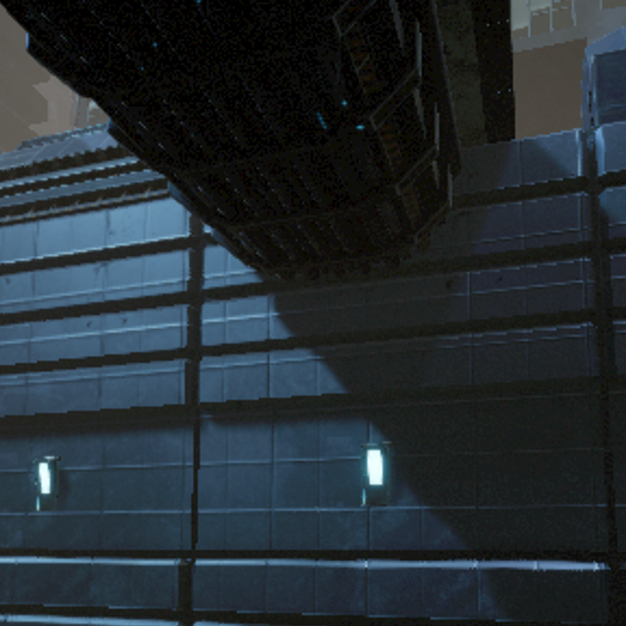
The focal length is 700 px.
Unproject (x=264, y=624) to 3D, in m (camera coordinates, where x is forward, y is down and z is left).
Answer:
(9.41, 4.53, 0.72)

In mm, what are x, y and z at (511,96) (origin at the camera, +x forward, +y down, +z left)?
(10173, -2757, -2651)

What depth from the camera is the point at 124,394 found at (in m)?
11.3

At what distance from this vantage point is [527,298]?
9843 mm

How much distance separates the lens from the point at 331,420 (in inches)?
406

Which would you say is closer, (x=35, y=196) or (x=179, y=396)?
(x=179, y=396)

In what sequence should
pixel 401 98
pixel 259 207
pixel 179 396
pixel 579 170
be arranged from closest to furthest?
pixel 401 98 < pixel 259 207 < pixel 579 170 < pixel 179 396

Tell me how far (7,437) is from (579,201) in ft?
32.5

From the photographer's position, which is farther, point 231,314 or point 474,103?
point 231,314

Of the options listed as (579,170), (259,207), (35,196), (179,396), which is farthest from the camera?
(35,196)

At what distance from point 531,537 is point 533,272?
3630mm

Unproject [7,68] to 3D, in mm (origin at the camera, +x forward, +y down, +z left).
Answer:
(47642, -14701, 19249)

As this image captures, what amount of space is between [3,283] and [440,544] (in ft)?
29.3

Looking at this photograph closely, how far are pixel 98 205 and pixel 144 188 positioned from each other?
34.5 inches

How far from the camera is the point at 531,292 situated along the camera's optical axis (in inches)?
388

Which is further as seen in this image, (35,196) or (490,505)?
(35,196)

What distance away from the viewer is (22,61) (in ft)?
164

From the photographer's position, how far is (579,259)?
9.85 m

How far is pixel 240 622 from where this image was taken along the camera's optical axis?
965cm

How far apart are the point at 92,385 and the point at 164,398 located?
4.58ft

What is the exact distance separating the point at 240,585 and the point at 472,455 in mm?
3859

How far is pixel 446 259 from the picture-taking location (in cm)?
1041

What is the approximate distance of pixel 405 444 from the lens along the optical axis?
9.85 m
